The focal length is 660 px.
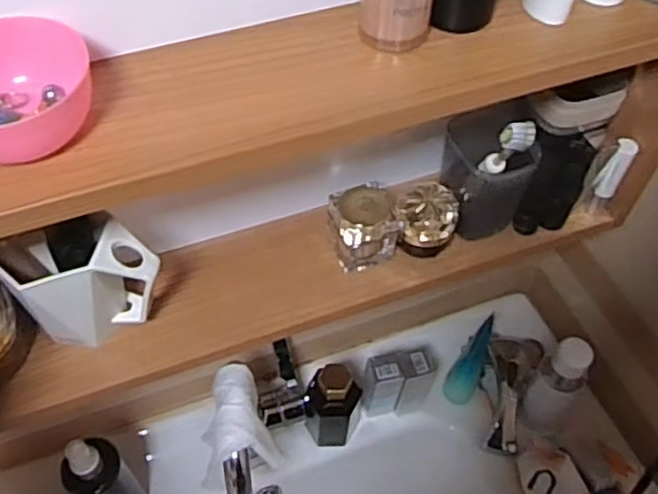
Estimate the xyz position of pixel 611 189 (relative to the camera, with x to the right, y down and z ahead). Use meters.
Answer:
(0.236, -0.048, 0.563)

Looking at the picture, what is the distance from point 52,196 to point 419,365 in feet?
1.683

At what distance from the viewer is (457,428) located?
828 millimetres

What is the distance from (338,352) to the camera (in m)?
0.860

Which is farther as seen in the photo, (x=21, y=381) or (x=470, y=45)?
(x=21, y=381)

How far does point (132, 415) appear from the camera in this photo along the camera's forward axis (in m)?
0.786

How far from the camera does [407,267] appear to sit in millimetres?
547

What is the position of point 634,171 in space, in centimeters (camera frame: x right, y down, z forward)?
(24.9, -6.2, 55.0)

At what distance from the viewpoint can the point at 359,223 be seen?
0.519 meters

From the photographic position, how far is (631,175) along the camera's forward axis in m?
0.554

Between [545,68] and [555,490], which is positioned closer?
[545,68]

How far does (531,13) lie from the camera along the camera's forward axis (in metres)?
0.427

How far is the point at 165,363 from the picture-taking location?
488 mm

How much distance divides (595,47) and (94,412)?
631 mm

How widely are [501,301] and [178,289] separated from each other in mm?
547

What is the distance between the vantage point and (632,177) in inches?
21.83

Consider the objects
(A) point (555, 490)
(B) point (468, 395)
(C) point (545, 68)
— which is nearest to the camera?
(C) point (545, 68)

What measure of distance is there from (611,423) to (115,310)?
600 mm

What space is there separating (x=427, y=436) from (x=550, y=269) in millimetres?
265

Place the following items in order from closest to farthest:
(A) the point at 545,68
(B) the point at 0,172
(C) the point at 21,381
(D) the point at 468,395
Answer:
(B) the point at 0,172 < (A) the point at 545,68 < (C) the point at 21,381 < (D) the point at 468,395

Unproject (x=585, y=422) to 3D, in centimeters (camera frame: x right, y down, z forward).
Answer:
(30.6, 21.0, 80.6)

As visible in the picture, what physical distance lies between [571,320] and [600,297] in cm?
9.1

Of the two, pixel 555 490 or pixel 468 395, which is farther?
pixel 468 395
